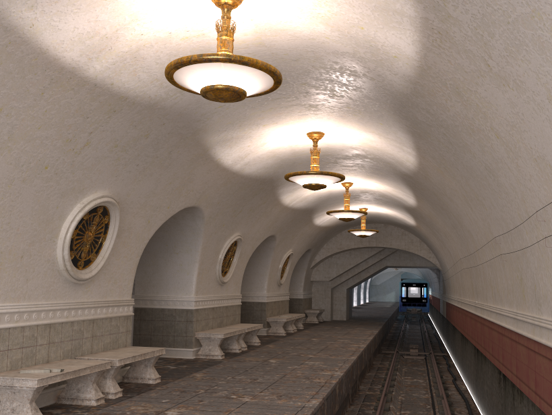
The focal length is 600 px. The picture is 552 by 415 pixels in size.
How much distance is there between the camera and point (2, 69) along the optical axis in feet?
17.0

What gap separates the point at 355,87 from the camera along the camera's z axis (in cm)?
722

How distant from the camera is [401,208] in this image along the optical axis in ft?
55.9

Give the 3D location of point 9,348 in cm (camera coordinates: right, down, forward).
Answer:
(-290, 154, 657)

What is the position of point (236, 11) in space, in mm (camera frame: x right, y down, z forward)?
(-361, -1814, 5630)

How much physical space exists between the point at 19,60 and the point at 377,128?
516 cm

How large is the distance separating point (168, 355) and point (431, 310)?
124 feet

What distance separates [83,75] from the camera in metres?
5.95

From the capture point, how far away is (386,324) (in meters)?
26.0

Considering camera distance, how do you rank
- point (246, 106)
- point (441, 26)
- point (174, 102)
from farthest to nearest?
point (246, 106) → point (174, 102) → point (441, 26)

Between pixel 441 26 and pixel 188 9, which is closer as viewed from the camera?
pixel 441 26

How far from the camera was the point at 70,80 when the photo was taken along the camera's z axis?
5.89m

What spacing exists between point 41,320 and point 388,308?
1468 inches

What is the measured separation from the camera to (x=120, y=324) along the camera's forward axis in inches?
355

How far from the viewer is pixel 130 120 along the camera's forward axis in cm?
717

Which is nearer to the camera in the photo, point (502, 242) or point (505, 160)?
point (505, 160)

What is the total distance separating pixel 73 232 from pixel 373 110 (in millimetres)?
4152

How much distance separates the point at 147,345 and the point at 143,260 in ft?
5.68

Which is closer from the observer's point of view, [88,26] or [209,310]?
[88,26]

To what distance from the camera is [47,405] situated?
282 inches

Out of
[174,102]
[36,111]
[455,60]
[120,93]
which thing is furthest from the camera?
[174,102]

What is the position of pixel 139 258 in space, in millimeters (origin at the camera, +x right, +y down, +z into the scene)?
(-2151, 798, 9460)

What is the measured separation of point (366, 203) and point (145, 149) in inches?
437
